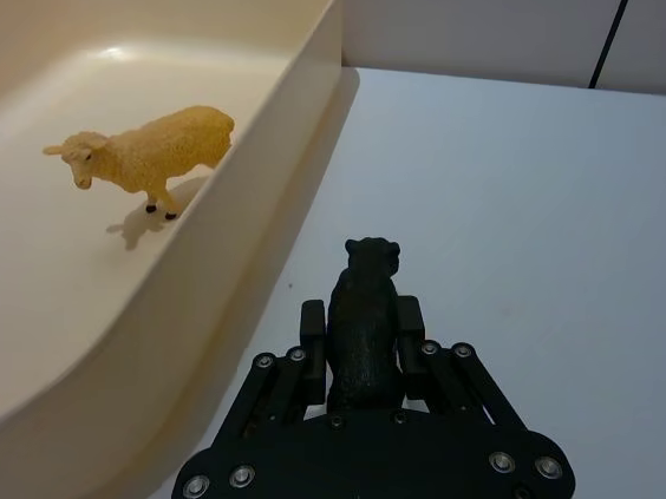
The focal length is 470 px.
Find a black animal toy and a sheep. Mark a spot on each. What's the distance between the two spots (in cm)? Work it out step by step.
Black animal toy: pixel (363, 288), depth ≈ 16.6 cm
Sheep: pixel (151, 150), depth ≈ 23.7 cm
Difference across the image ≈ 12.2 cm
Depth difference = 23.7 − 16.6 = 7.1 cm
Straight-line distance = √(difference across the image² + depth difference²) = √(12.2² + 7.1²) = 14.1 cm
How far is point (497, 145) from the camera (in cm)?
31.2
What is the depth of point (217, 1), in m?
0.364
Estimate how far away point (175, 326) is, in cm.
16.4
